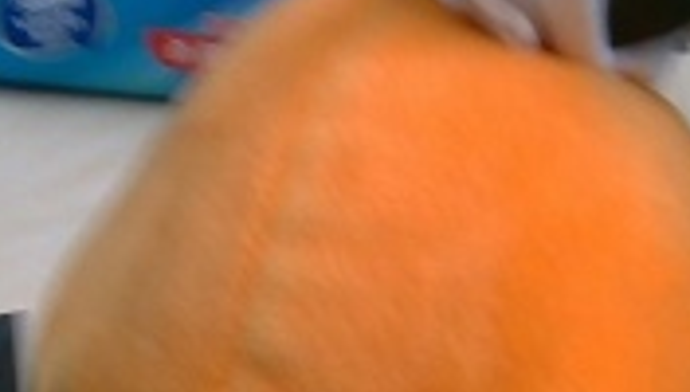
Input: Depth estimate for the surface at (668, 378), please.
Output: Roughly 82 mm
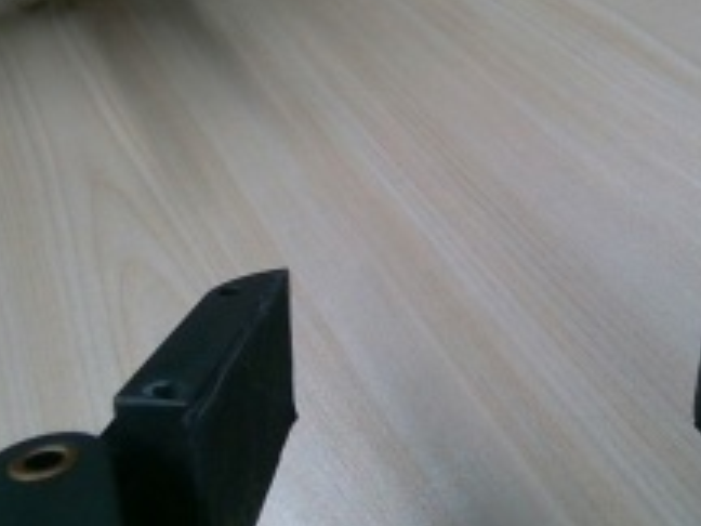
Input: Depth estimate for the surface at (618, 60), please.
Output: Roughly 193 mm
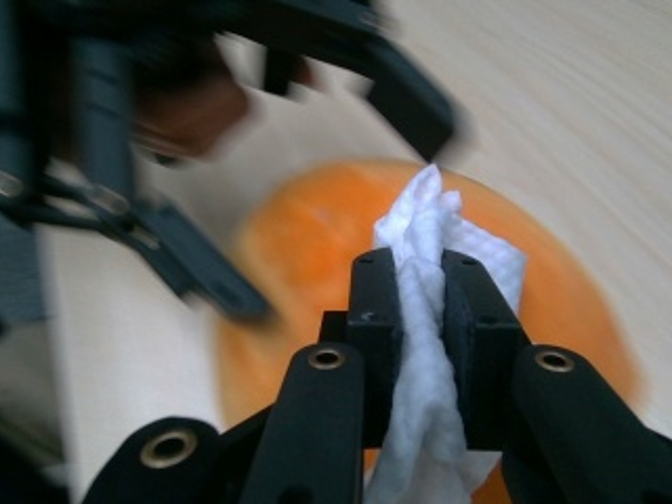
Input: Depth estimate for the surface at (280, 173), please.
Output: Roughly 279 mm
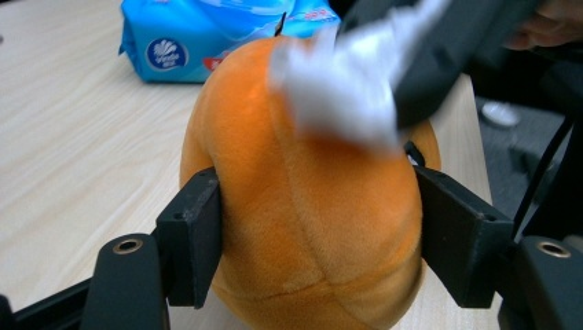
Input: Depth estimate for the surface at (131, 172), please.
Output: Roughly 205 mm
